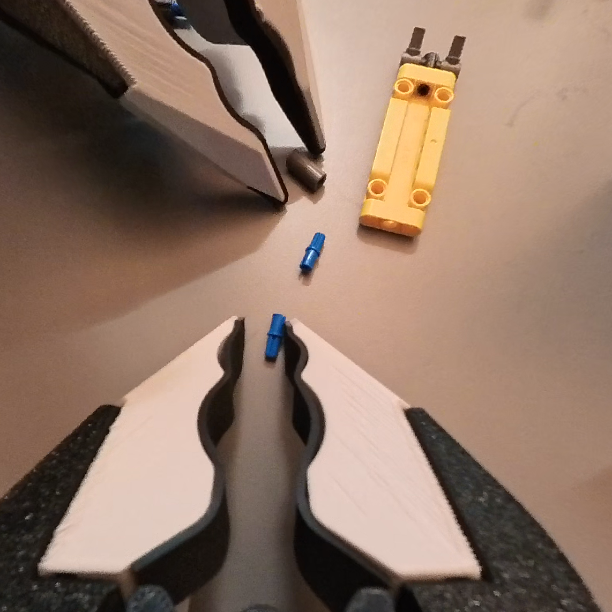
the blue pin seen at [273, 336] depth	15 cm
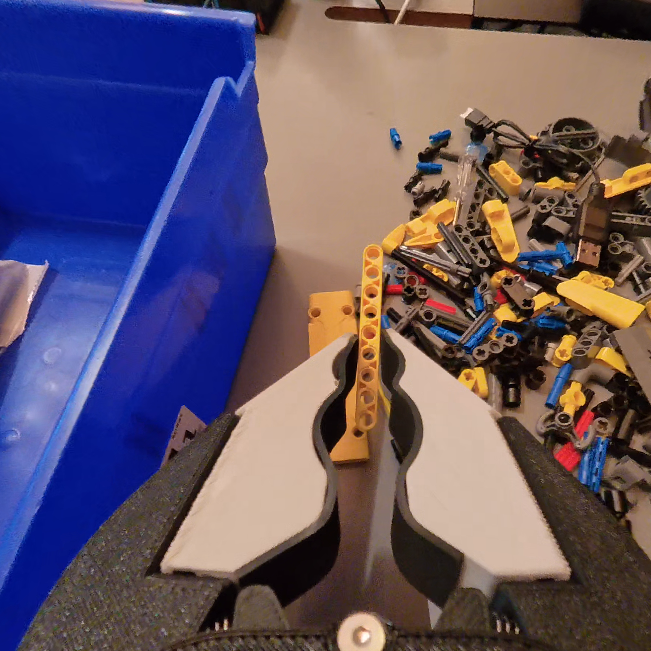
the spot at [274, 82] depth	33 cm
